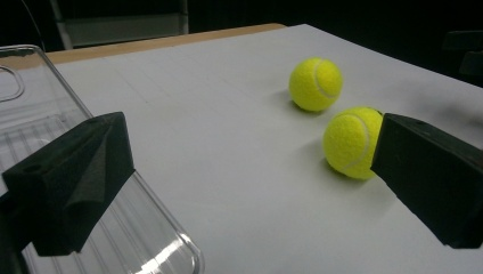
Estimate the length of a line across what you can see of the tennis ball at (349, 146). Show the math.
Actual span ~ 5.9 cm
Edge pixels: (346, 173), (355, 108)
Span in the image = sqrt((355 - 346)**2 + (173 - 108)**2) = 66 px
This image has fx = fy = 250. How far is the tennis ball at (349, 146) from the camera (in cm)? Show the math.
Distance from the camera = focal length * actual span / span in the image = 250 * 5.9 / 66 = 22.3 cm
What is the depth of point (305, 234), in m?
0.19
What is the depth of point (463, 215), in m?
0.06
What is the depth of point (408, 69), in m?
0.52
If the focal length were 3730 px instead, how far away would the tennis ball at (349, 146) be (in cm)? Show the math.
Distance from the camera = focal length * actual span / span in the image = 3730 * 5.9 / 66 = 333.4 cm
